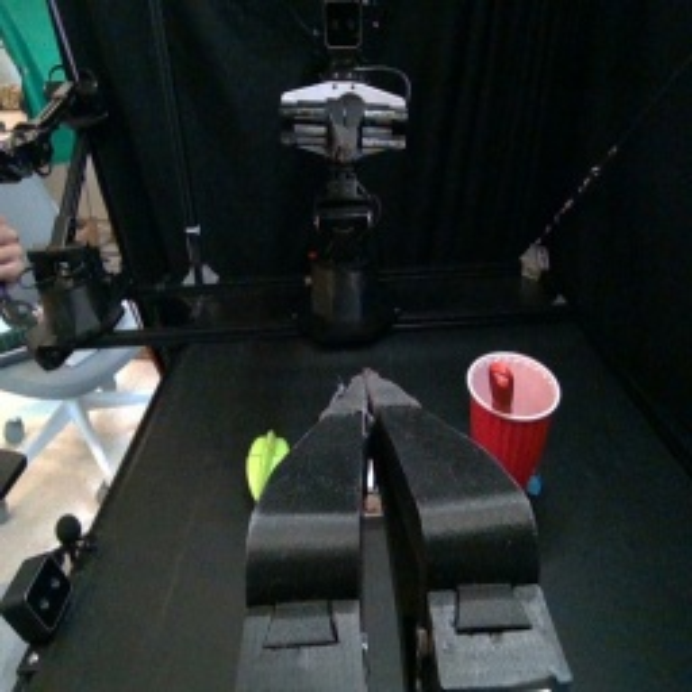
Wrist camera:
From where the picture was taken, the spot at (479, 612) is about 7 centimeters away.
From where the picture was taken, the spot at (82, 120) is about 73 centimeters away.
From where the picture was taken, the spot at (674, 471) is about 55 centimeters away.
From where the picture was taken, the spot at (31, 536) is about 133 centimeters away.
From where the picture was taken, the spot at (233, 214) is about 91 centimeters away.
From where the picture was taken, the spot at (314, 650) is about 7 centimeters away.
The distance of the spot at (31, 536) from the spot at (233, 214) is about 109 centimeters.
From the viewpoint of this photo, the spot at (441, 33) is 79 centimeters away.
